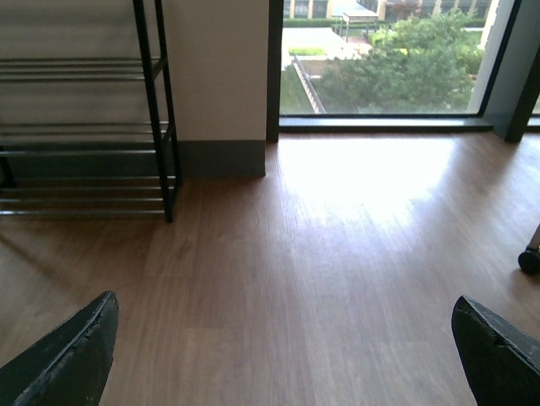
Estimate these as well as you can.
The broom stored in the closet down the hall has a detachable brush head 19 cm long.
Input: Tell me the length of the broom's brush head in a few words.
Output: 19 cm
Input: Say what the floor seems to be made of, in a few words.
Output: Wood or wood-look planks
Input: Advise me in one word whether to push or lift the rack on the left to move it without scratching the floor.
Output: Lift
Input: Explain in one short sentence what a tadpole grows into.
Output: A tadpole grows into a frog or toad.
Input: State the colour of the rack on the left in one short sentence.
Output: The rack is black.
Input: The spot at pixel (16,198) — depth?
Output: 106.9 cm or so.
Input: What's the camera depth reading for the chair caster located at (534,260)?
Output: About 88.3 cm.
